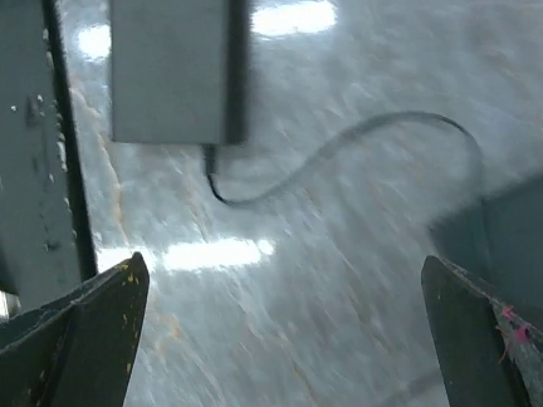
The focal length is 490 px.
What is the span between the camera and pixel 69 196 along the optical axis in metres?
0.27

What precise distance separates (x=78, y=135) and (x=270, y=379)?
0.565ft

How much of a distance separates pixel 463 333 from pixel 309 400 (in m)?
0.18

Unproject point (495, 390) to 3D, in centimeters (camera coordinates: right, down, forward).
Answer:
(4.5, 3.8, 9.7)

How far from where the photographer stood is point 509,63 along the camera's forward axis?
0.24 m

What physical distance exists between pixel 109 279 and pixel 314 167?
6.04 inches

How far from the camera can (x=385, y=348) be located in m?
0.27

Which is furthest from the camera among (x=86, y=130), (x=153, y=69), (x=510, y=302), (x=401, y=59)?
(x=86, y=130)

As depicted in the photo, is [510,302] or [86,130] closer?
[510,302]

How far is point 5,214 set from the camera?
0.28 meters

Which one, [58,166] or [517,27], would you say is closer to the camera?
[517,27]

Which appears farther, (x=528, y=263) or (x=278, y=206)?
(x=278, y=206)

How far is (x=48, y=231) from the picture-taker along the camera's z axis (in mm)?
277

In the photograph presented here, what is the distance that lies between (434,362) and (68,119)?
0.786 ft

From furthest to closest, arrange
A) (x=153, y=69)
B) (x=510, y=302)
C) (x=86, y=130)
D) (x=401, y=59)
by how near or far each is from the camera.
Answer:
(x=86, y=130) → (x=401, y=59) → (x=153, y=69) → (x=510, y=302)

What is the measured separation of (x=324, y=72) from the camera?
252 millimetres

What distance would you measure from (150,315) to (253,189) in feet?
0.31

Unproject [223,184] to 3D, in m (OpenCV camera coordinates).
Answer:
(-0.026, -0.010, 0.265)

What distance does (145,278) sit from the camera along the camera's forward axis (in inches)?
5.94

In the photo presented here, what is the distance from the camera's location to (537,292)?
23.2cm

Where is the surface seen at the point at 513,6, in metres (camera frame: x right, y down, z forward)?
(0.120, -0.098, 0.238)

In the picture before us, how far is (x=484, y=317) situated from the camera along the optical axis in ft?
0.34

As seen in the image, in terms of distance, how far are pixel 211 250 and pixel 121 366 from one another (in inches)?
5.70
